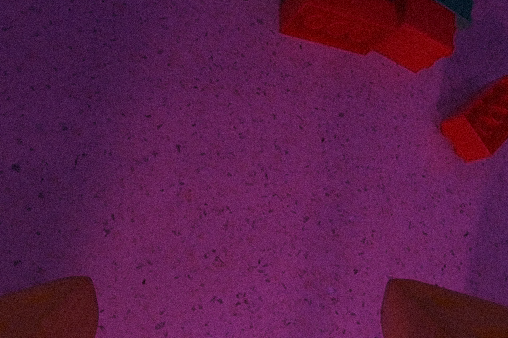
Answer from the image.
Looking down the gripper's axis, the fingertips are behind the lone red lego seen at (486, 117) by 7 in.
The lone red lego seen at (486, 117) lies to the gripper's right.
